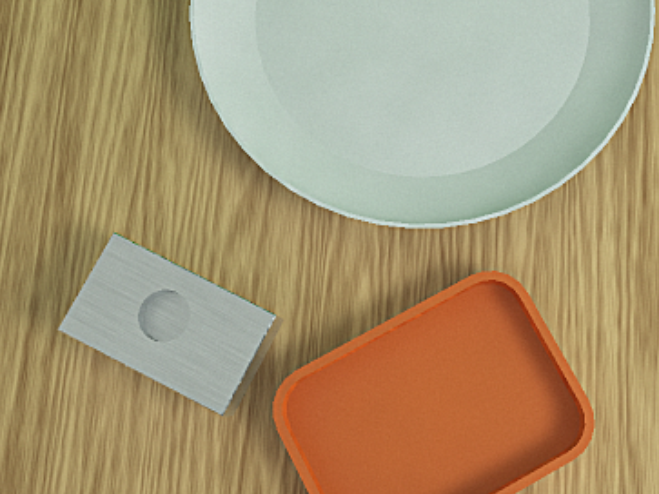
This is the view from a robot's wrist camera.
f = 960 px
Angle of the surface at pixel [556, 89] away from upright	90 degrees
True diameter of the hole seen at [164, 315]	23mm
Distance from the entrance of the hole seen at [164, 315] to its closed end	10mm
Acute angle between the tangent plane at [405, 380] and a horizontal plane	0 degrees
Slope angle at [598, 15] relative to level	23 degrees
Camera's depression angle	79 degrees
